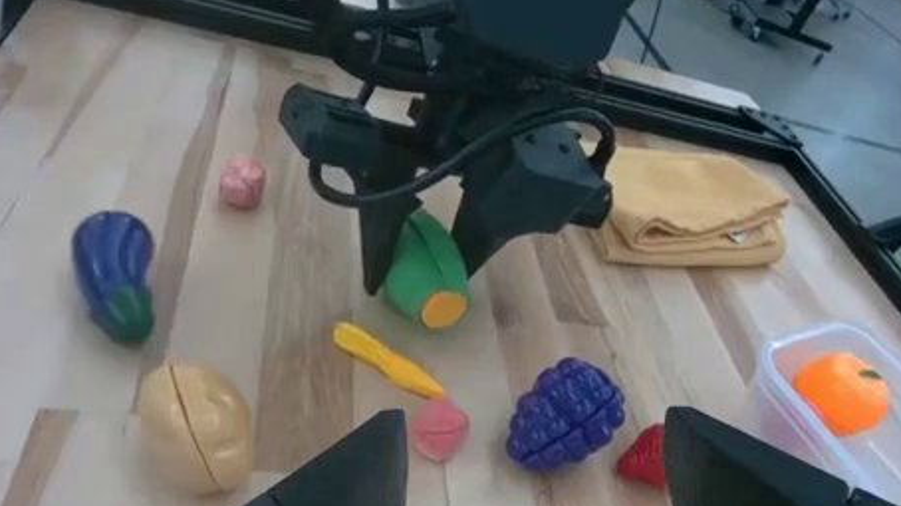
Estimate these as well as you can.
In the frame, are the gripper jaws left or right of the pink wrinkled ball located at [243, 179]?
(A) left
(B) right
B

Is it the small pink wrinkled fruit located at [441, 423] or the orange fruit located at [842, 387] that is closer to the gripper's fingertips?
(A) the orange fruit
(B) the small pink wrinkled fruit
B

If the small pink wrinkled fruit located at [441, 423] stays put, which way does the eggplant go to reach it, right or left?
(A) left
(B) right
B

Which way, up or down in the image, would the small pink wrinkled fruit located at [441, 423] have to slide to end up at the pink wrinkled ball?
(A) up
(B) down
A

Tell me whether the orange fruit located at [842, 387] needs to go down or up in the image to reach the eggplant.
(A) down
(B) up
B

